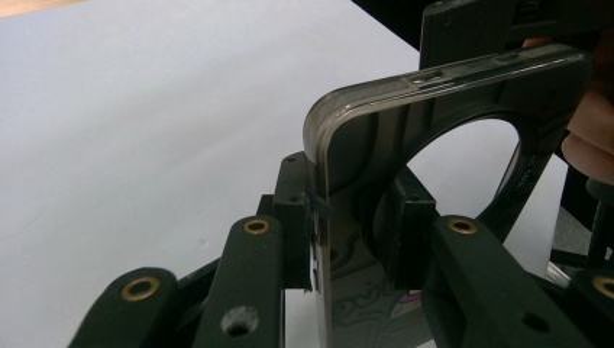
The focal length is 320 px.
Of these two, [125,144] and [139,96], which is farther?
[139,96]

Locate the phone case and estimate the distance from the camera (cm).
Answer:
[435,93], 7.3 cm

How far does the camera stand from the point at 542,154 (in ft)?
0.317

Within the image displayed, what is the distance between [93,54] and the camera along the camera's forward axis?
0.265 meters

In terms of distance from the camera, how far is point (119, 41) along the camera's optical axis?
0.925 ft

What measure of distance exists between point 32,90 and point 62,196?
0.094 meters

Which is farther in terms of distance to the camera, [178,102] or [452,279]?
[178,102]

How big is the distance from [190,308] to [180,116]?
225 millimetres

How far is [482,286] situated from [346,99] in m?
0.046

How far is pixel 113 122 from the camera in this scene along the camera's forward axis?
0.782ft

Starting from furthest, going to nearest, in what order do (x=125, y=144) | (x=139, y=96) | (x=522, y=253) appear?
(x=522, y=253) > (x=139, y=96) > (x=125, y=144)

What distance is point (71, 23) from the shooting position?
0.902 ft

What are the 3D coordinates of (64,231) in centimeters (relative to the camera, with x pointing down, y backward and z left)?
(3.5, -19.0, 14.8)

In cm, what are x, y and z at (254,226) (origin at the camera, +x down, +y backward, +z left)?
(1.3, -7.5, 1.3)

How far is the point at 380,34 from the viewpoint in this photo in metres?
0.437

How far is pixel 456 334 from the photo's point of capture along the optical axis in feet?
0.202

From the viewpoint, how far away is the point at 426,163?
32.6 centimetres
